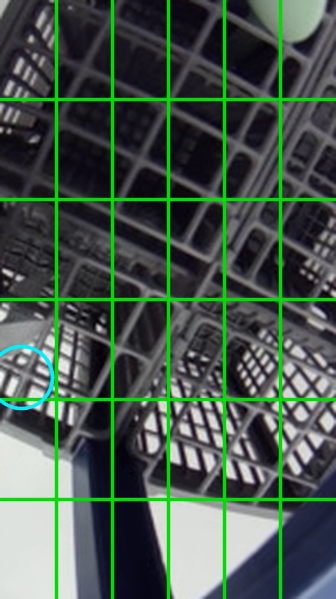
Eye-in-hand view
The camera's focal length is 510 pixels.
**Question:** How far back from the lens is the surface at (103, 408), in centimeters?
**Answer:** roughly 14.0 centimetres

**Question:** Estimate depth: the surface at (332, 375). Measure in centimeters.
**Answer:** roughly 14.2 centimetres

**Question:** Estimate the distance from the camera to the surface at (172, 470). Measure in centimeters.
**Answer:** roughly 15.1 centimetres

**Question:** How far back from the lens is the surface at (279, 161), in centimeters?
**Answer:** roughly 12.2 centimetres

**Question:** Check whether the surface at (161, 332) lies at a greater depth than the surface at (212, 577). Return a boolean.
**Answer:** false

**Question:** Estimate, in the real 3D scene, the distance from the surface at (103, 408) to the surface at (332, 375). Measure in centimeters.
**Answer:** roughly 6.8 centimetres

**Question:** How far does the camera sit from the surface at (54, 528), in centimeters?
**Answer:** roughly 29.2 centimetres

